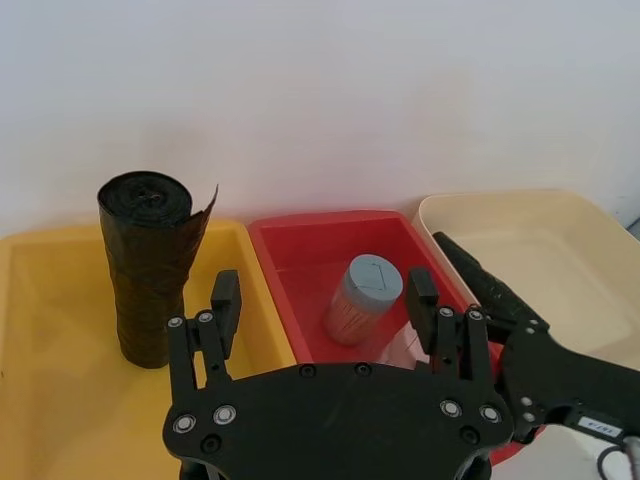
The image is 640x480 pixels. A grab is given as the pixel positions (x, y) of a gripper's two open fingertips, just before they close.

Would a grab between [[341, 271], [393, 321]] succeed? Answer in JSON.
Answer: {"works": true}

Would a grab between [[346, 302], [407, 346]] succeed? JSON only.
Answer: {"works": false, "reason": "finger_hits_object"}

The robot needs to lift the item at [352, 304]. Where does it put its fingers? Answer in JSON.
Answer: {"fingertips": [[330, 276], [397, 319]]}

